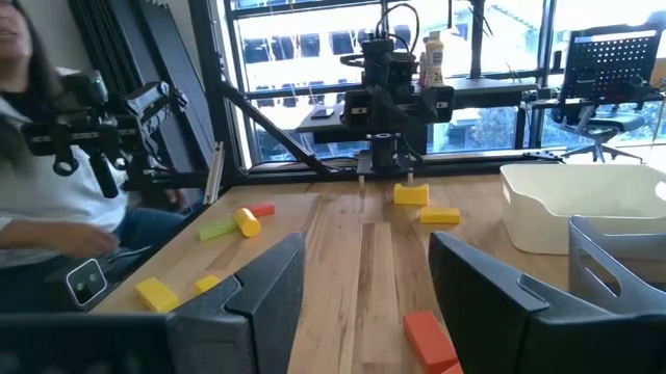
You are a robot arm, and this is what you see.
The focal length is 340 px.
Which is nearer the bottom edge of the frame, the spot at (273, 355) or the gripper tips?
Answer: The spot at (273, 355) is nearer the bottom of the frame than the gripper tips.
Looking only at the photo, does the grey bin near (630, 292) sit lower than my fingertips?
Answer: Yes.
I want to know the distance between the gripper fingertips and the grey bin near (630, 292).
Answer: Distance is 26.2 cm.
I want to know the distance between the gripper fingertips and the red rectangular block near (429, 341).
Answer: Distance is 22.8 cm.
